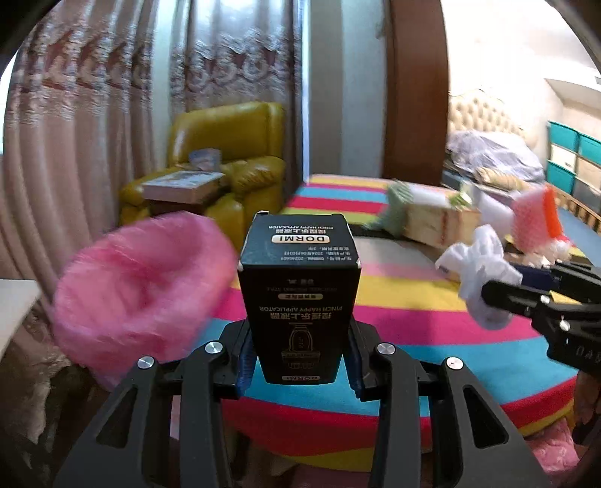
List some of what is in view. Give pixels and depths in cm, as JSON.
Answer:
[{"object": "striped table", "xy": [413, 319], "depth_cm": 18.9}, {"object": "white tissue wad", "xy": [481, 274], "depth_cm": 12.3}, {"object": "pink bin bag", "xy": [139, 285], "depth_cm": 31.2}, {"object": "black box", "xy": [301, 297], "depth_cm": 7.4}]

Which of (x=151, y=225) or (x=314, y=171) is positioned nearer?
(x=151, y=225)

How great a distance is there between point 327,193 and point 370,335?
42.9 centimetres

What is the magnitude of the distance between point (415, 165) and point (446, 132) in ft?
0.687

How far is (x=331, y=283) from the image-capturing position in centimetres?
7.2

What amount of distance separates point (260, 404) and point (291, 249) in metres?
0.119

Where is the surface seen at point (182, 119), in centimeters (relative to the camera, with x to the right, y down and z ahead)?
(-89.8, -95.9, 136.0)

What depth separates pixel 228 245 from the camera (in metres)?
0.251

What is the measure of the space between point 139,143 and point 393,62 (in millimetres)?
1462

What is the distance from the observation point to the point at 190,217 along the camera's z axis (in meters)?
0.288

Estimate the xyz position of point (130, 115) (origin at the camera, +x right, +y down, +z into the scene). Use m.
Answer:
(-1.051, -0.808, 0.935)

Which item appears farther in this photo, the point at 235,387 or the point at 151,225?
the point at 151,225

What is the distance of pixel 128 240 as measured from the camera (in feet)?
0.914

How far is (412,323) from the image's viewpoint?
0.611 feet

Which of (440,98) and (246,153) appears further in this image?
(246,153)

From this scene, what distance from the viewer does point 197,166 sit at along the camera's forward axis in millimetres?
1233

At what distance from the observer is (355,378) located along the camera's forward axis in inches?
2.66

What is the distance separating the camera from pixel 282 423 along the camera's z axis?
0.115m
